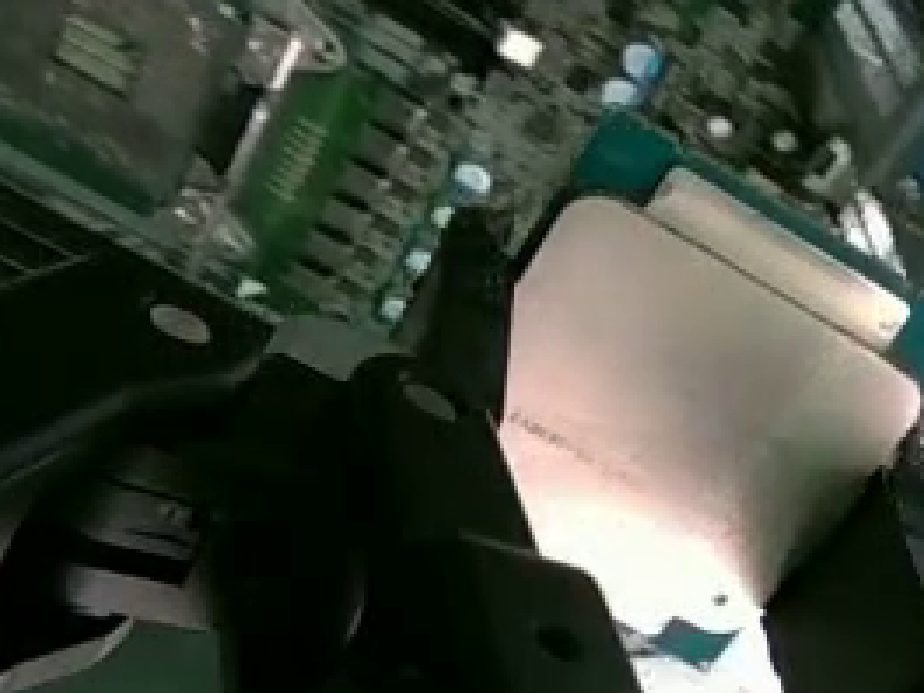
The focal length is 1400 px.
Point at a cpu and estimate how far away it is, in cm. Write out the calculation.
Pixel: (712, 365)
Opposite edges: (518, 310), (853, 499)
Apparent span = sqrt((853 - 518)^2 + (499 - 310)^2) = 385 px
Physical span: about 4.1 cm
Depth = focal length * physical span / apparent span = 1400 * 4.1 / 385 = 14.9 cm
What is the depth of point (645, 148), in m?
0.141
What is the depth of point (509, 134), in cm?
33.6
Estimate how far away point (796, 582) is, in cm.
15.4
